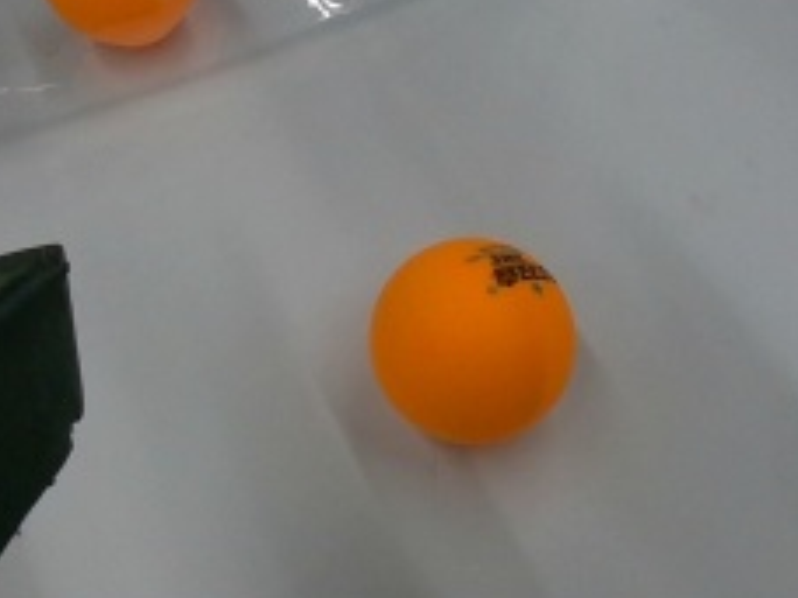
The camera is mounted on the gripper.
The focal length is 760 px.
### The orange ball at x=470, y=319 less wide than 2 centimetres?
no

### Give me the depth of the orange ball at x=470, y=319.
13.3 centimetres

